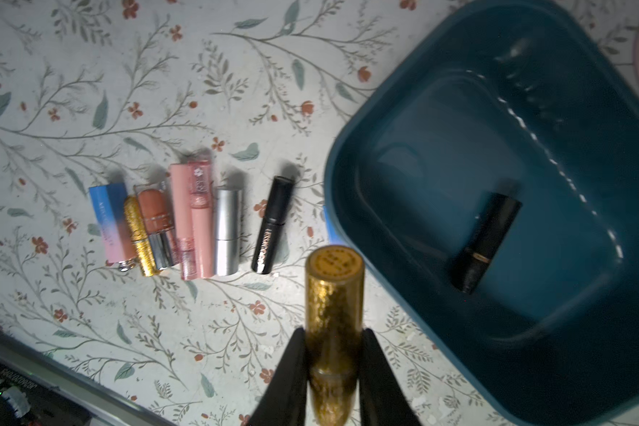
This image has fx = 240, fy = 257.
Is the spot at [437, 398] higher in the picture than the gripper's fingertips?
no

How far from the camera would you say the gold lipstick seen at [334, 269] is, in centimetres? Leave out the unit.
7

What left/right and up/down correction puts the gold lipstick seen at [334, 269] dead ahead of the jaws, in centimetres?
left: 0; up: 4

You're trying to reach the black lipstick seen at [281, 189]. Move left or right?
left

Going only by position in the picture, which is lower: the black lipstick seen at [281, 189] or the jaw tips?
the jaw tips

